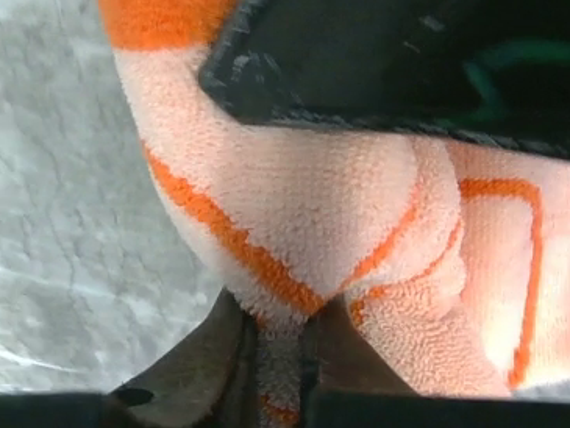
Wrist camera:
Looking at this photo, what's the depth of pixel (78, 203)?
170 mm
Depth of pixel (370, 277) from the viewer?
130 mm
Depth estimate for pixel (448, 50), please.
82 mm
